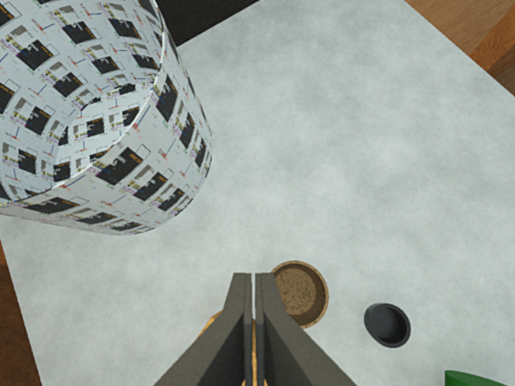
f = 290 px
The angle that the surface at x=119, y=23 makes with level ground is 90 degrees.
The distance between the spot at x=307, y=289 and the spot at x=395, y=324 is 10.3cm.
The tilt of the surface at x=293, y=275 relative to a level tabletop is 0 degrees.
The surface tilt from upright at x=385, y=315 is 90 degrees.
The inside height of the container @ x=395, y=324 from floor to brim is 2.0cm.
